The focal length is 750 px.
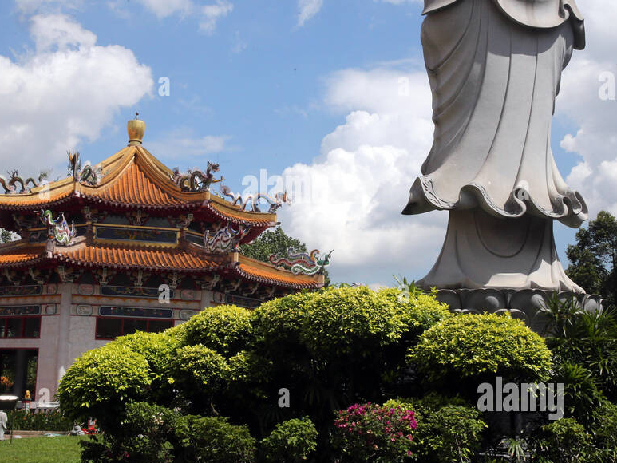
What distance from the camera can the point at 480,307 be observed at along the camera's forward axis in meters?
10.8

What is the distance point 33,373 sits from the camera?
2585 centimetres

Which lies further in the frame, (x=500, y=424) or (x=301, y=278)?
(x=301, y=278)

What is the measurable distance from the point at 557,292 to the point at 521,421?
1.87 meters

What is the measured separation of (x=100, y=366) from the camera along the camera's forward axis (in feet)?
33.2

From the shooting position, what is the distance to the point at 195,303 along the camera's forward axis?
24.3 metres

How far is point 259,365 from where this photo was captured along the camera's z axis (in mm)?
9742

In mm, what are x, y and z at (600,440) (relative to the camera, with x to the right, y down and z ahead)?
(3036, 2172, 7915)

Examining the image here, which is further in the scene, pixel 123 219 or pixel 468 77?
pixel 123 219

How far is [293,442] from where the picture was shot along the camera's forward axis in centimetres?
845

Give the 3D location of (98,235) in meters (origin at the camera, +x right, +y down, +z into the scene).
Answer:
(-6.87, 0.12, 24.29)

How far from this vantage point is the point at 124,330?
77.3 ft

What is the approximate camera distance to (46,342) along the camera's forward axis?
22.9m

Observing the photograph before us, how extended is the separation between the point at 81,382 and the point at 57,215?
51.4 ft

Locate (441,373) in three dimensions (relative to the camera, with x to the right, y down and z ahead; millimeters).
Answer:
(1497, 1605, 8504)

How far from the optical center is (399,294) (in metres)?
9.47

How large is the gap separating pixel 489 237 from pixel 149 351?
5.38 meters

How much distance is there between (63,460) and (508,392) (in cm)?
873

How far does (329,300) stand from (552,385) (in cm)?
267

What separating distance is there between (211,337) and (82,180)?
15351 mm

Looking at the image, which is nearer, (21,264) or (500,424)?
(500,424)

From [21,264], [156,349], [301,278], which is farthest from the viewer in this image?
[301,278]

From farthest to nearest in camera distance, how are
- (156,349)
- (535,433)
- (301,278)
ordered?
(301,278) → (156,349) → (535,433)
